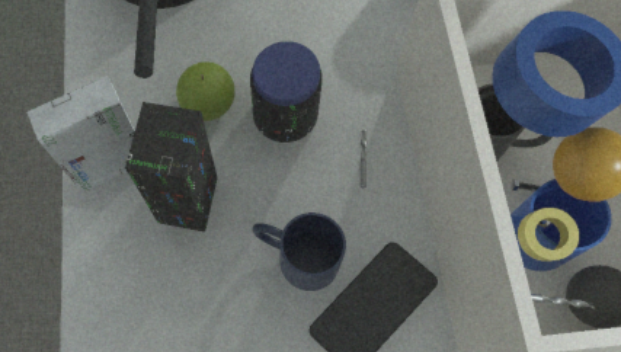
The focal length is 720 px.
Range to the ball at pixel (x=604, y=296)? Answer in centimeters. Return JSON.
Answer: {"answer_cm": 79.1}
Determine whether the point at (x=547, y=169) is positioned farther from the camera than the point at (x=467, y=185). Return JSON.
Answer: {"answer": true}
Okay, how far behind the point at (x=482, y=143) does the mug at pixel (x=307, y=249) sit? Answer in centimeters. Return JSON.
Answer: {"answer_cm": 18.1}
